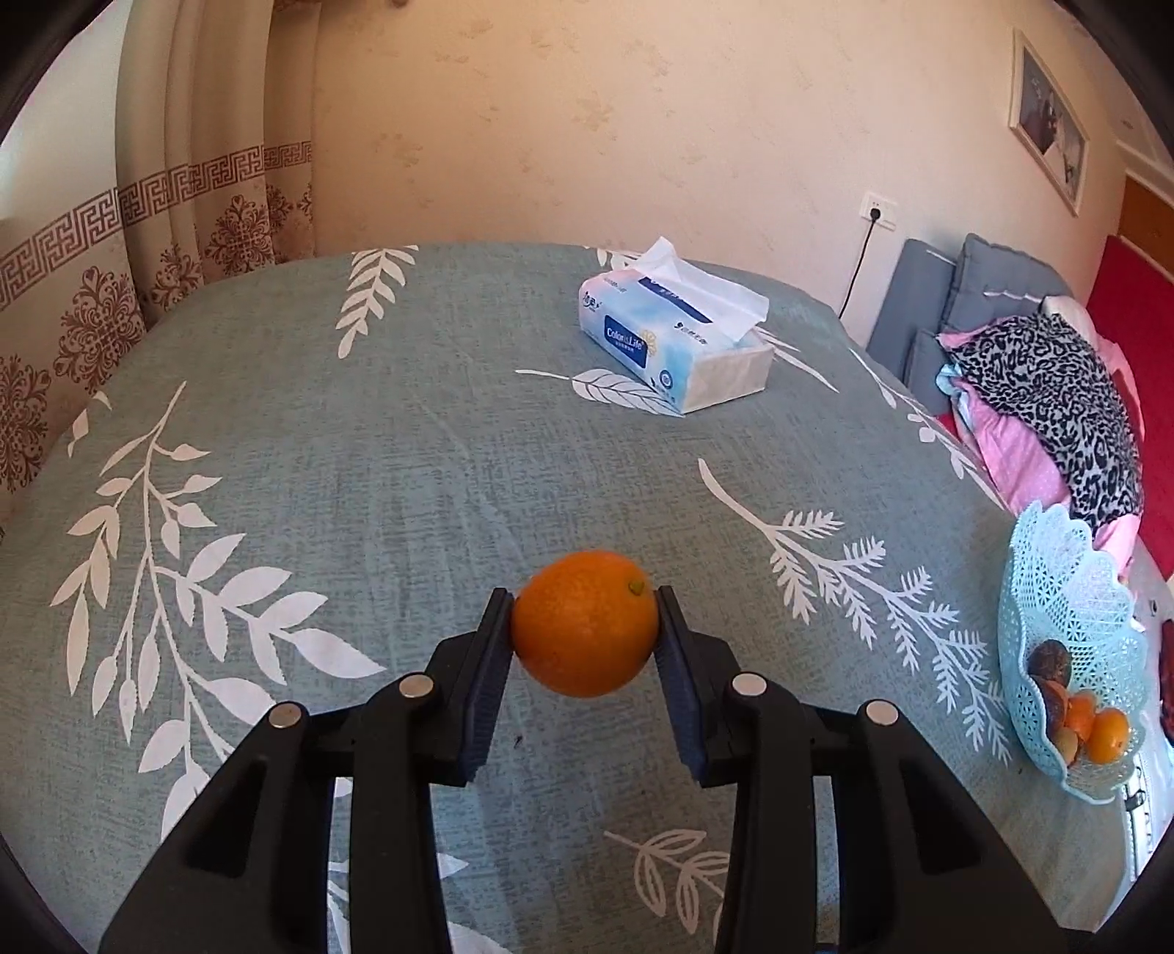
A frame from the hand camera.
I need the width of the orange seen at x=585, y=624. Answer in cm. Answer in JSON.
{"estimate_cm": 3.6}
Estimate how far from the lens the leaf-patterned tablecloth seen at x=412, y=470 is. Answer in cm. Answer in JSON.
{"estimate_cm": 21.8}
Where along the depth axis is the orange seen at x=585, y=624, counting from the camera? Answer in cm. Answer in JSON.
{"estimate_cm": 9.8}
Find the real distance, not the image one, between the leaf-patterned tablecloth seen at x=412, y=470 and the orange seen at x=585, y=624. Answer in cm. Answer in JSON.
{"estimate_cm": 15.3}
